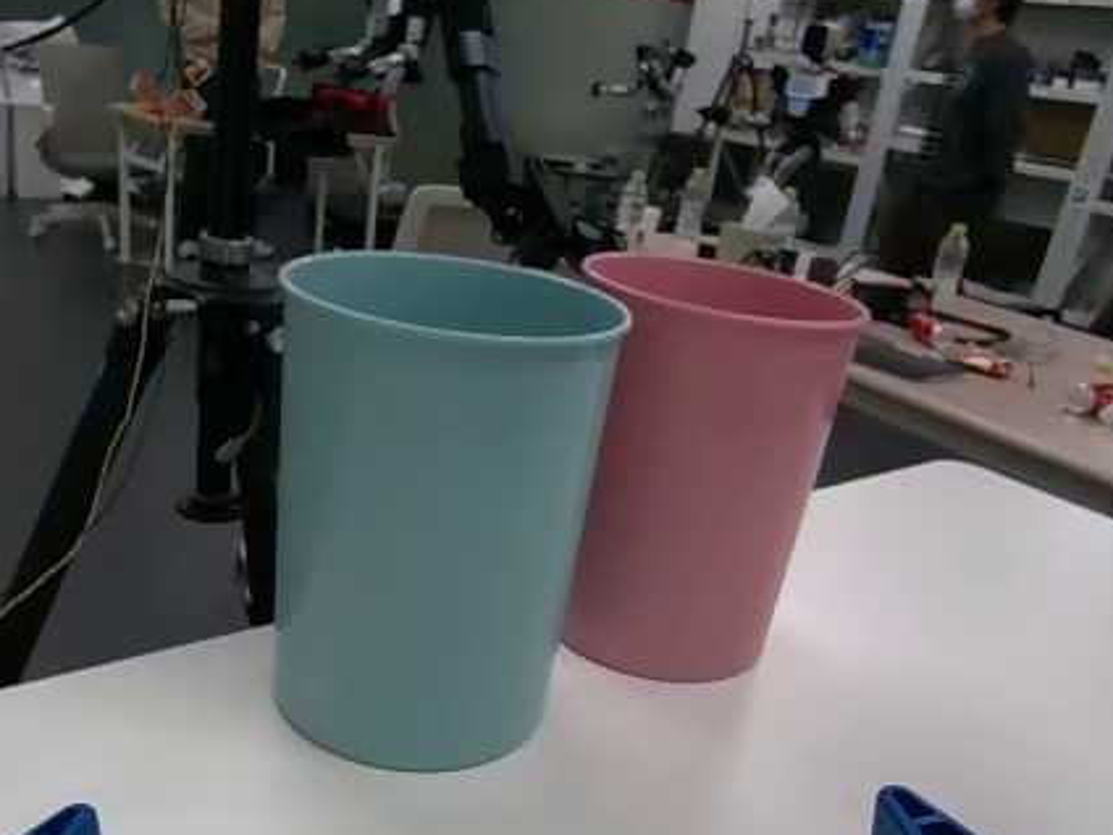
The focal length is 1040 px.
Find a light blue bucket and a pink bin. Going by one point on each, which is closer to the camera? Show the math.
Light blue bucket: pixel (437, 463), depth ≈ 43.5 cm
Pink bin: pixel (717, 421), depth ≈ 54.2 cm
Depths: 43.5 < 54.2
Answer: light blue bucket
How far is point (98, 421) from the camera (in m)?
0.862
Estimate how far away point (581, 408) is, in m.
0.454
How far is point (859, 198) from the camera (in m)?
7.285
